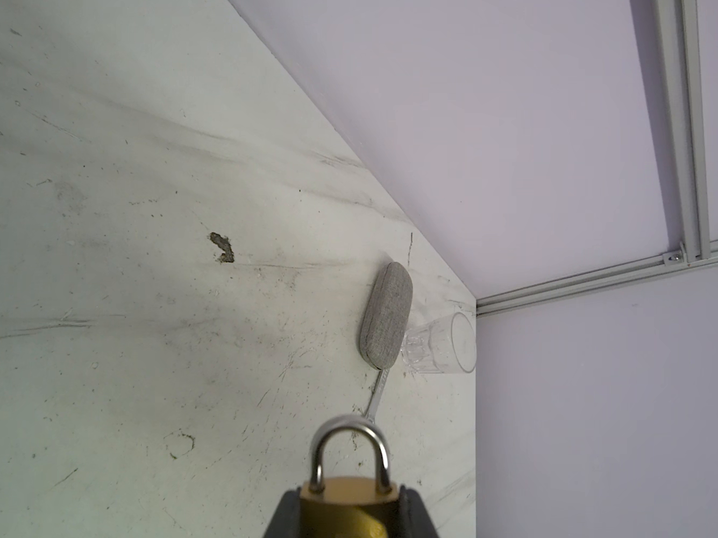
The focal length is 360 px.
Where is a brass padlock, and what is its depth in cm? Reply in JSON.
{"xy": [348, 508], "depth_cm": 7.7}
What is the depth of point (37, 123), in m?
0.259
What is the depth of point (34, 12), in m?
0.271
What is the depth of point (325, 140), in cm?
51.6
